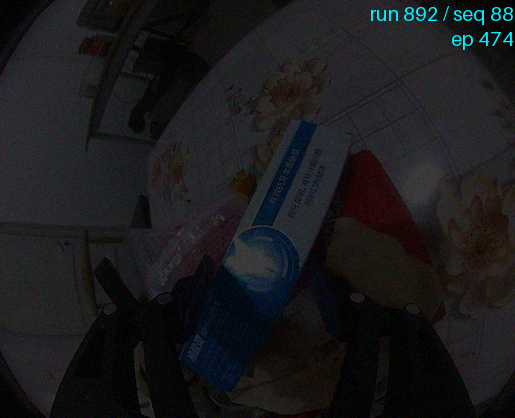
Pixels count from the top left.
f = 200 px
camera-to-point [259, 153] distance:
20.1 cm
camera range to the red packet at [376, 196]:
12.1 cm
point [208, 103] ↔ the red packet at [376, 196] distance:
28.4 cm
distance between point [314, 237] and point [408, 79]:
15.2 cm
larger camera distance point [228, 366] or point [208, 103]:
point [208, 103]
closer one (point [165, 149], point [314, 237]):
point [314, 237]
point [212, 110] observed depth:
26.9 cm
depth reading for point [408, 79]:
10.0 cm
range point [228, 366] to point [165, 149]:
42.7 cm
